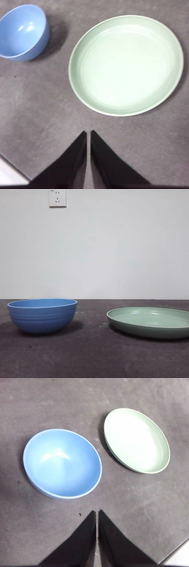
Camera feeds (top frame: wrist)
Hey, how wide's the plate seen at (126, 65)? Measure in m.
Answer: 0.201
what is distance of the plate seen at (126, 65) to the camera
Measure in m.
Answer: 0.341
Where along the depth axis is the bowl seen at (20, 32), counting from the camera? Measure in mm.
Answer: 438
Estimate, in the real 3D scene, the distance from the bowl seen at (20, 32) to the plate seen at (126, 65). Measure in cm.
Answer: 27.6
